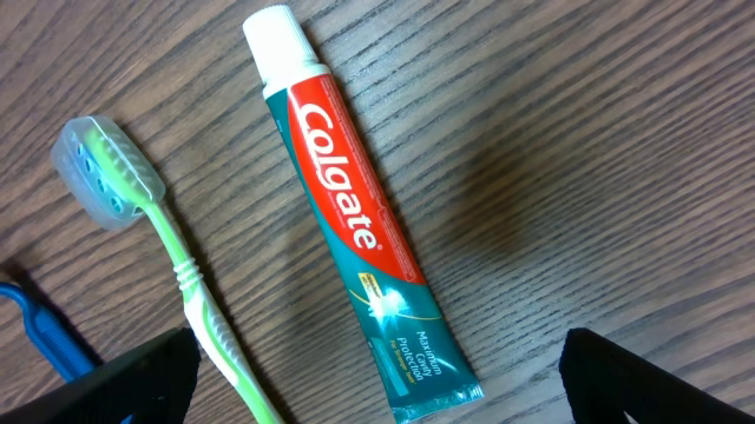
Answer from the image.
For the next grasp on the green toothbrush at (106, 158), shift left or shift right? left
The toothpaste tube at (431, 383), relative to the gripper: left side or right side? right
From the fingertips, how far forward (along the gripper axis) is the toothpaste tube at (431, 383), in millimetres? around 25 millimetres
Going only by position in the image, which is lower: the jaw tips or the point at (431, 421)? the point at (431, 421)
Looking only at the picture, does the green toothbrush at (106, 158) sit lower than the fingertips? no
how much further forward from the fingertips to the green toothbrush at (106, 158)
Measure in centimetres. around 5.2 centimetres
